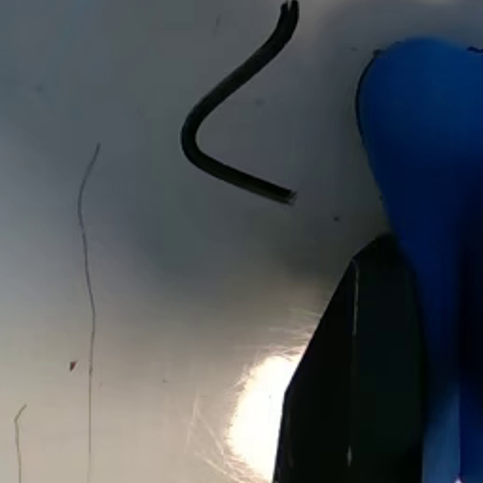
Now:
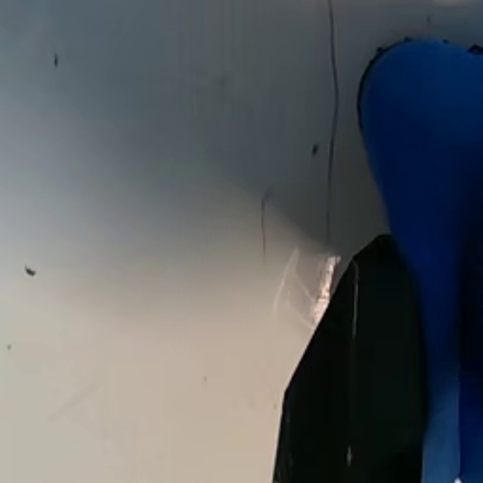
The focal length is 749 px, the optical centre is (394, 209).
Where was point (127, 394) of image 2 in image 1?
out of view
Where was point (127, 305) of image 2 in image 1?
out of view
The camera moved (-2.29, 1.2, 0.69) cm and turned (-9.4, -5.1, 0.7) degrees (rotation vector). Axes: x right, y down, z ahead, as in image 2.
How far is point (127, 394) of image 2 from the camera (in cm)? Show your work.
Same point in image 1: out of view, so can't triangulate
Depth by eye ≈ 13.5 cm
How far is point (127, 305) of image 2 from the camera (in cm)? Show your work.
Same point in image 1: out of view, so can't triangulate
Depth by eye ≈ 12.7 cm
